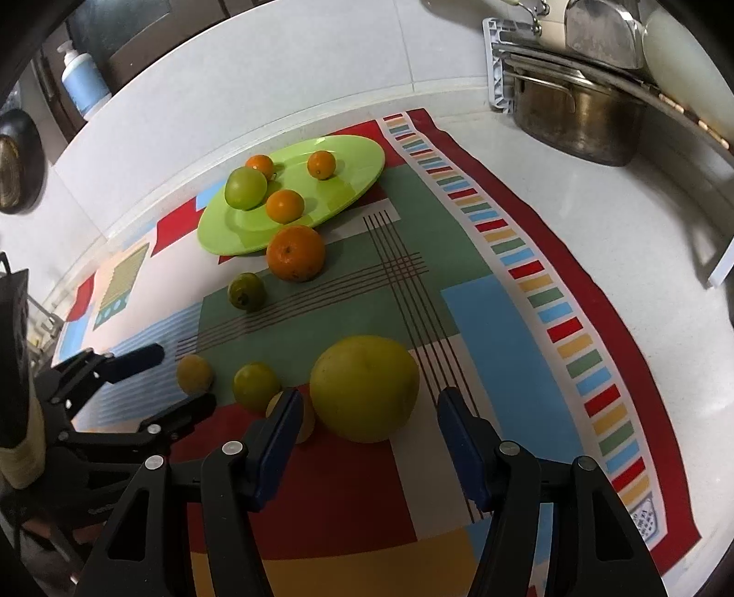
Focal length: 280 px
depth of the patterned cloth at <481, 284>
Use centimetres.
~17.2 centimetres
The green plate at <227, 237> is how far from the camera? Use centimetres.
~25.5 centimetres
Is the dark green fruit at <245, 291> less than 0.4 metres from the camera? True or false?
true
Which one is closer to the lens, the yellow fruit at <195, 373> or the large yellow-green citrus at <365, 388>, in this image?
the large yellow-green citrus
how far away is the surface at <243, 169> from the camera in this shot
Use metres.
~0.266 metres
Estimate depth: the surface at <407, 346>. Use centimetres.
~15.9 centimetres
